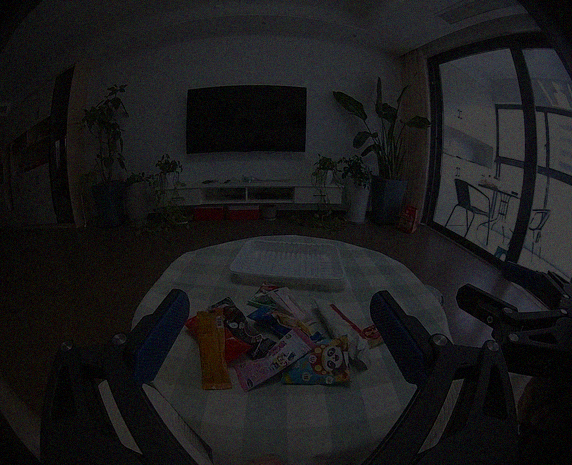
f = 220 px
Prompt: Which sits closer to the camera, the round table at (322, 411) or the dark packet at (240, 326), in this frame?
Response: the round table

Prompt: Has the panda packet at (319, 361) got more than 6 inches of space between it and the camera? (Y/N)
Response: Y

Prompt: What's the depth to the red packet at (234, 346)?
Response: 11.8 inches

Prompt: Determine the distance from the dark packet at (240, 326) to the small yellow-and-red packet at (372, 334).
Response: 9.1 inches

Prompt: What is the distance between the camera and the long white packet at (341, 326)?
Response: 13.6 inches

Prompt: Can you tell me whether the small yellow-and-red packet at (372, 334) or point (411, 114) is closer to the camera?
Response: the small yellow-and-red packet at (372, 334)

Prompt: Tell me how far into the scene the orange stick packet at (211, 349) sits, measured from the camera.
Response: 11.4 inches

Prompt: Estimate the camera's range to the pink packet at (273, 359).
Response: 10.9 inches

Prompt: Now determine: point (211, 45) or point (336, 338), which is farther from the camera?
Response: point (211, 45)

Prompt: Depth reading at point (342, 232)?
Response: 83.4 inches

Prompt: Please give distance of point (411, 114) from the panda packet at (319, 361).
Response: 113.7 inches

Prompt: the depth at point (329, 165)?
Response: 88.2 inches

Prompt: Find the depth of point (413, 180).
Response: 89.9 inches

